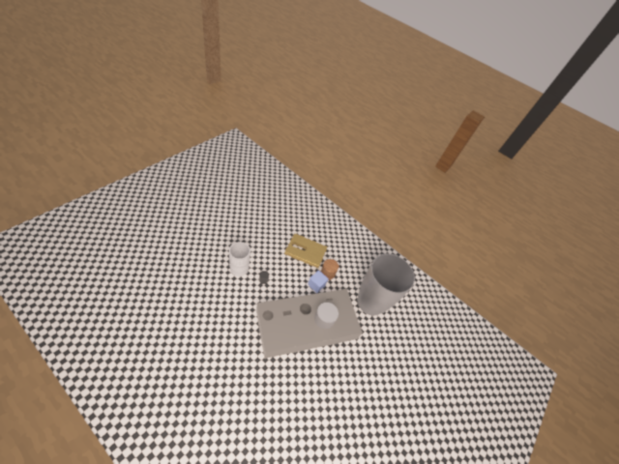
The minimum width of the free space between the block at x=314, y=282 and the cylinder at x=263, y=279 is 9.5 centimeters.
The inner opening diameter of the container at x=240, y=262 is 4.2 centimeters.
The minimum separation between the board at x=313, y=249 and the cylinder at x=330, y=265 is 0.7 centimeters.
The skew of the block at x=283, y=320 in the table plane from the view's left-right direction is 15 degrees.
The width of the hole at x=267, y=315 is 2.3 centimeters.
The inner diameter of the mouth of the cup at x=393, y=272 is 9.2 centimeters.
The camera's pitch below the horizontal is 51 degrees.
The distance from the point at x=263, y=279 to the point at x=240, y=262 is 7.1 centimeters.
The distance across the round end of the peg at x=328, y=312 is 4.5 centimeters.
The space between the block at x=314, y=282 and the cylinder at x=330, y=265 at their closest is 1.0 centimeters.
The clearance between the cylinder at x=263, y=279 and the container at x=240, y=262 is 3.2 centimeters.
